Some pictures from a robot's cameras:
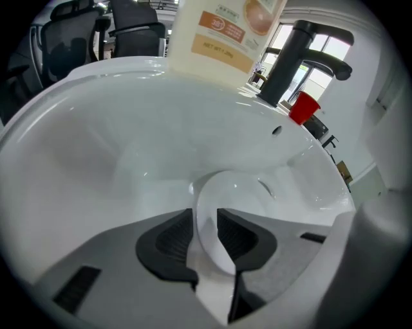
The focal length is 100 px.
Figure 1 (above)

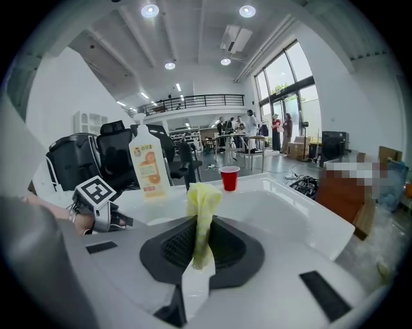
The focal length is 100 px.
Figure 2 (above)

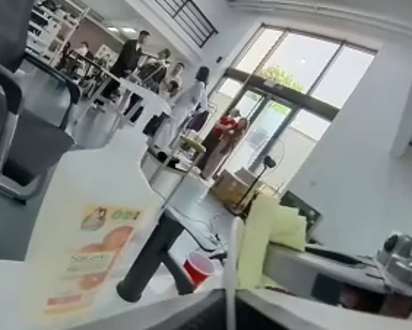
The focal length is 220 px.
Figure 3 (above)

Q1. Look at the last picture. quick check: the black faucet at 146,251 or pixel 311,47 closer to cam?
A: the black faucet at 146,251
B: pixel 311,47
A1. A

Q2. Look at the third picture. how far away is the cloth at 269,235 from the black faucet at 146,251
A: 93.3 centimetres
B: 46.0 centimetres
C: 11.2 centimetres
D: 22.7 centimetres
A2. D

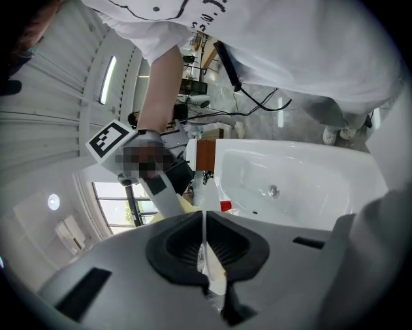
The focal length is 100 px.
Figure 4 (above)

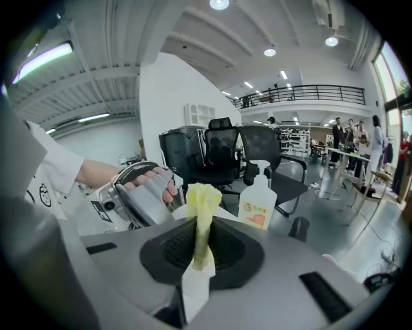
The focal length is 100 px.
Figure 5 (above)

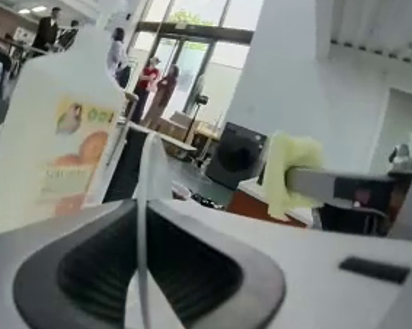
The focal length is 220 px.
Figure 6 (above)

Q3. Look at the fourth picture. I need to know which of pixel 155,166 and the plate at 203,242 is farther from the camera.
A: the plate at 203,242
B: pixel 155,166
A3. B

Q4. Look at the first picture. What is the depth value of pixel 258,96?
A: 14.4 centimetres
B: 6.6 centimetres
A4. A

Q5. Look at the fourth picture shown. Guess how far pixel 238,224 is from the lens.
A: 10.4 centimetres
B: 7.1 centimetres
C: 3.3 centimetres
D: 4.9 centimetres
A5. B

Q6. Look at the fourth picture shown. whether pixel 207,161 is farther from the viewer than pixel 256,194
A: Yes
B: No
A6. A

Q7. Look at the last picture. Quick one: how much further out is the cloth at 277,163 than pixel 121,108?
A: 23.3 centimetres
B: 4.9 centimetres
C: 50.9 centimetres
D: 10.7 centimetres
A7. B

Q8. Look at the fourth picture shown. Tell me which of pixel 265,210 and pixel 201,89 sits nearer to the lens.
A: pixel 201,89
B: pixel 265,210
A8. B

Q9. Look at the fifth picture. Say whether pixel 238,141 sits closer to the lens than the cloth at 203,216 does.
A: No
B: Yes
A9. A

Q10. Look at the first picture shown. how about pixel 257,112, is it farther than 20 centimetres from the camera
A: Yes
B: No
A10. B

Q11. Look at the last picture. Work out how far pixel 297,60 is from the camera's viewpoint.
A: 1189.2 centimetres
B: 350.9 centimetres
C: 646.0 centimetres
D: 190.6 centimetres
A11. B

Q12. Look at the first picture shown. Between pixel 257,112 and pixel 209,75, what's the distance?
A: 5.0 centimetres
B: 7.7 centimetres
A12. B

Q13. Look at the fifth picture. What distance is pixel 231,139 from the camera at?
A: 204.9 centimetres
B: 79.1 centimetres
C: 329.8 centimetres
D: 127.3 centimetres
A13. D

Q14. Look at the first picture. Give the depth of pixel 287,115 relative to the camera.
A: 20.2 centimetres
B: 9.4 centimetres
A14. A

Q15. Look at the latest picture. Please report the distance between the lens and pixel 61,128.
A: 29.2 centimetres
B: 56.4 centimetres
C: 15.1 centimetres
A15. C

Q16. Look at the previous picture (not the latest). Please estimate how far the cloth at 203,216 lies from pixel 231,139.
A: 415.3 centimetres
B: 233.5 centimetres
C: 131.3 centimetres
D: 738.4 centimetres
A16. C

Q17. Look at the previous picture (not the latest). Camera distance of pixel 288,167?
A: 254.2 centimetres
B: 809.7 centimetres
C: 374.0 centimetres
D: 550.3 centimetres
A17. A

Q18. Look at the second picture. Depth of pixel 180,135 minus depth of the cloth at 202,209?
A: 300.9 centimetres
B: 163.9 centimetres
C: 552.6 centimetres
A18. C

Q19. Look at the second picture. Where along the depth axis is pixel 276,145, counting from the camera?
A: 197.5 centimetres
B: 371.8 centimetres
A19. B

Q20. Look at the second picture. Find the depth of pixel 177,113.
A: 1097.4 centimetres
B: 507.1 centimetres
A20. B

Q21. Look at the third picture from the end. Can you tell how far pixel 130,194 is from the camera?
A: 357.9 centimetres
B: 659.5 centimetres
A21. A

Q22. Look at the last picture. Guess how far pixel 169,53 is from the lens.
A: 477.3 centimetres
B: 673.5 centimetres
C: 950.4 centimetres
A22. A

